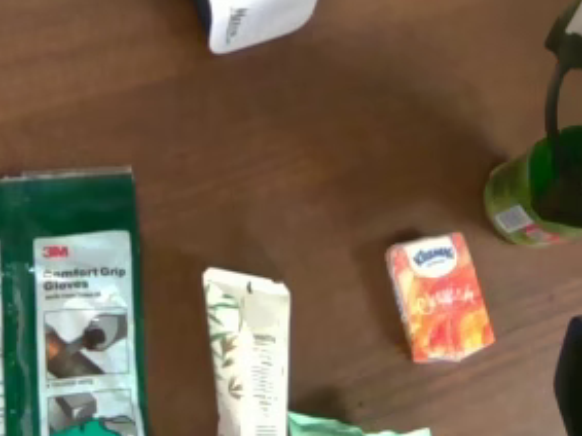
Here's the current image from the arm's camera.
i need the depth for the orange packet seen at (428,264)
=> Estimated at 44.9 cm.
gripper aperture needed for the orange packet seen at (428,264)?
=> roughly 5.8 cm
